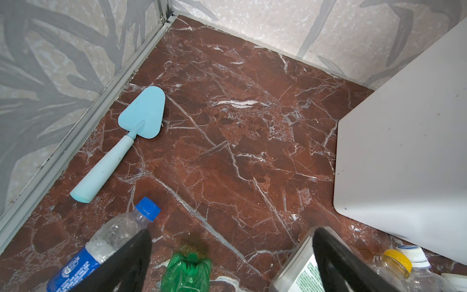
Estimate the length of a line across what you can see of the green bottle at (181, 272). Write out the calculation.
Real size ≈ 5.5 cm
Endpoints: (165, 272), (210, 272)
Size in the image = 210 − 165 = 45 px
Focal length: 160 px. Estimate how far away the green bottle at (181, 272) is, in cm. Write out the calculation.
Distance = focal length × real size ÷ size in the image = 160 × 5.5 ÷ 45 = 19.6 cm
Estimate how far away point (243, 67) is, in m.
0.389
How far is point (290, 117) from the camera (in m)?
0.356
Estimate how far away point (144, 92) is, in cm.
29.8
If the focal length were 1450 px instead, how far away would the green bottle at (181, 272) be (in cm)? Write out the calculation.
Distance = focal length × real size ÷ size in the image = 1450 × 5.5 ÷ 45 = 177.2 cm
